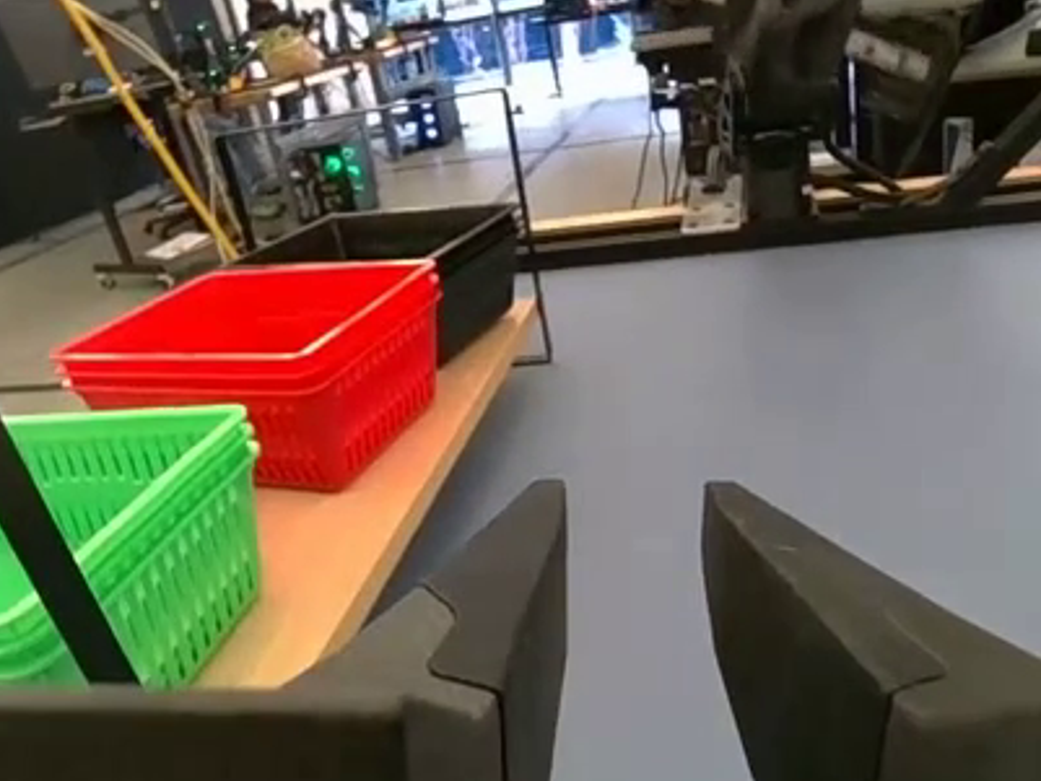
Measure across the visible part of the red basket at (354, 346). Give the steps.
True size ≈ 16.3 cm
Edge pixels: (74, 386), (435, 372)
Size in the image = √((435 - 74)² + (386 - 372)²) = 361 px
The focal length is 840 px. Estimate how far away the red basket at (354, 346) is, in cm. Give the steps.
Distance = focal length · true size / size in the image = 840 · 16.3 / 361 = 37.9 cm
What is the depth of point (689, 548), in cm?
36.9
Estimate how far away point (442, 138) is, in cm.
500.9
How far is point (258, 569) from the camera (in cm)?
31.1
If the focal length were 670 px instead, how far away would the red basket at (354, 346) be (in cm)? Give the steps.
Distance = focal length · true size / size in the image = 670 · 16.3 / 361 = 30.3 cm
